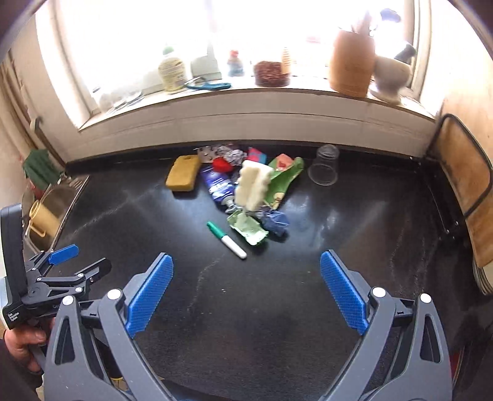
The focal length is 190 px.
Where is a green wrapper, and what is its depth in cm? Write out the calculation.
Location: (240, 221)
Edge pixels: (240, 234), (254, 218)
Span in the image = √((254 - 240)² + (234 - 218)²) = 21 px
Real span ≈ 3.5 cm
Depth = focal length · real span / span in the image = 190 · 3.5 / 21 = 31.7 cm
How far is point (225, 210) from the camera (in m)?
0.372
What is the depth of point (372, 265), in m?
0.267
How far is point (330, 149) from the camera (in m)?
0.344
